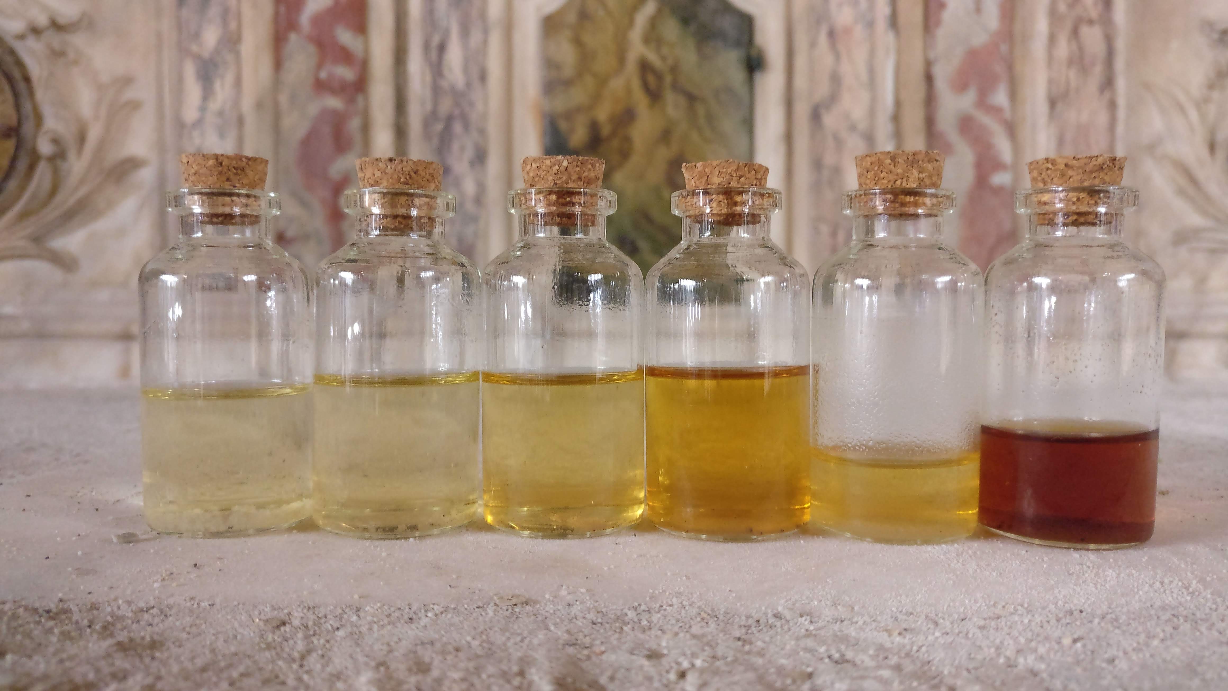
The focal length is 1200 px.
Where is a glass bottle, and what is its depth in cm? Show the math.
Pixel: (1072, 367)
Opposite edges: (1069, 544), (1076, 160)
Size in the image = √((1076 − 1069)² + (544 − 160)²) = 384 px
True size ≈ 6.2 cm
Depth = focal length × true size ÷ size in the image = 1200 × 6.2 ÷ 384 = 19.4 cm
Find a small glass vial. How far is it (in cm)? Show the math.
Pixel: (895, 365)
Opposite edges: (895, 542), (899, 151)
Size in the image = √((899 − 895)² + (542 − 151)²) = 391 px
True size ≈ 6.3 cm
Depth = focal length × true size ÷ size in the image = 1200 × 6.3 ÷ 391 = 19.3 cm
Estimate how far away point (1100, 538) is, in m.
0.187
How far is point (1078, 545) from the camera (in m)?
0.188
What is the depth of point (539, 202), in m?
0.198
